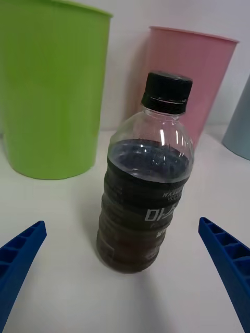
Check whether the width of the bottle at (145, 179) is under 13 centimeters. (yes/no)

Yes

